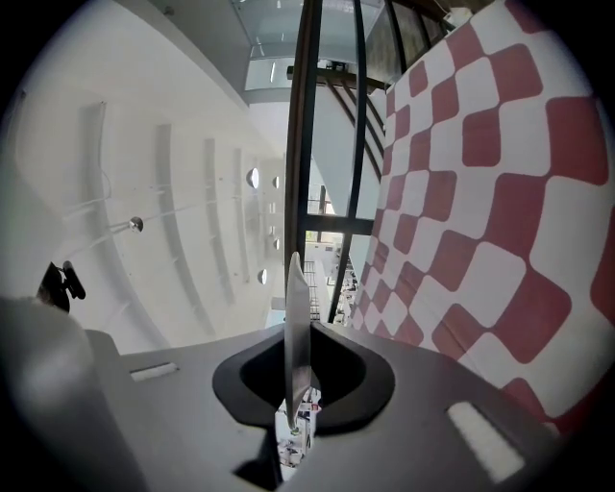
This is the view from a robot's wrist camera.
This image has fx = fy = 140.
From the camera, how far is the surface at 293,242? 51.7 centimetres
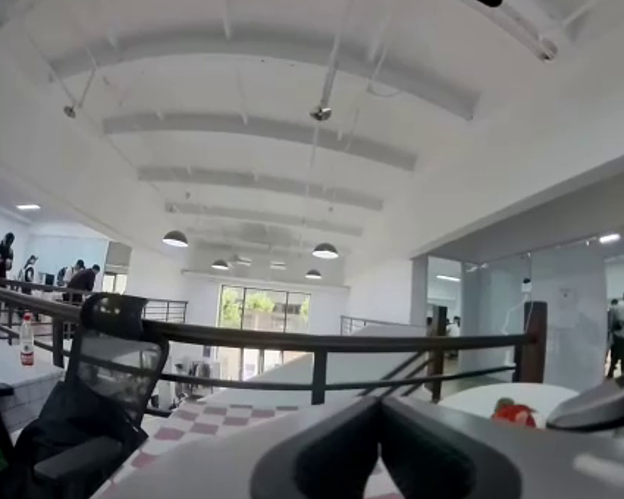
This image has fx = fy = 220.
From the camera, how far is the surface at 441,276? 398.9 centimetres
